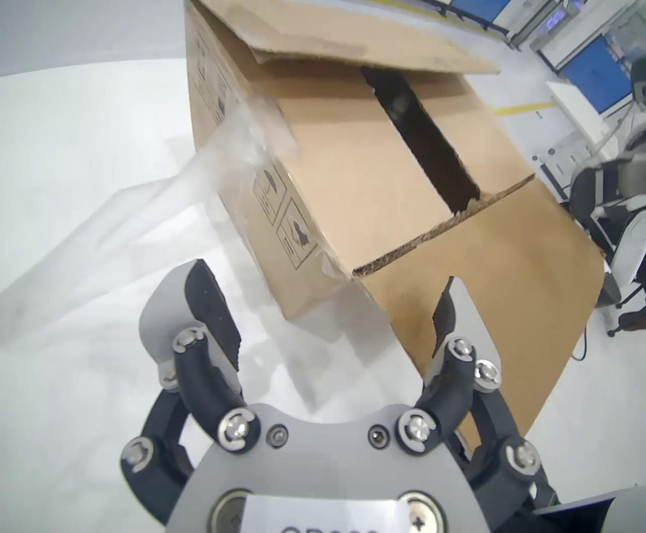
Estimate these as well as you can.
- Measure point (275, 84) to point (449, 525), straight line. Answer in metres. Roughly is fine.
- 0.22 m
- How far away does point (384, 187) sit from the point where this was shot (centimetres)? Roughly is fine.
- 16 cm
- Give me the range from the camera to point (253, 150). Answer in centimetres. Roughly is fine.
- 14 cm
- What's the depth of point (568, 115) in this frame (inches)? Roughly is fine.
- 40 in
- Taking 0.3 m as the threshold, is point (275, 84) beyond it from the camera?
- no
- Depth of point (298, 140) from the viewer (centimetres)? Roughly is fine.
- 15 cm
